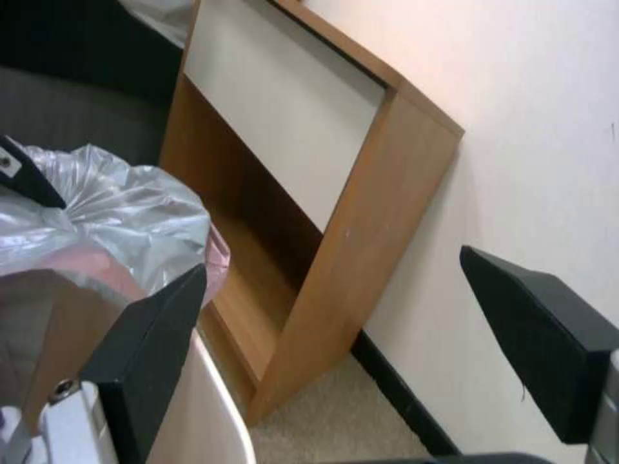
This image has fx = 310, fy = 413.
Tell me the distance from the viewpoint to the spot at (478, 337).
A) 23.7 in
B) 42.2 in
A
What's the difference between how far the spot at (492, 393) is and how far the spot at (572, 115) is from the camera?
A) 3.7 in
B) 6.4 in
A
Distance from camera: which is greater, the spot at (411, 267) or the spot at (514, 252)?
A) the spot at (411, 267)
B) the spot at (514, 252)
A
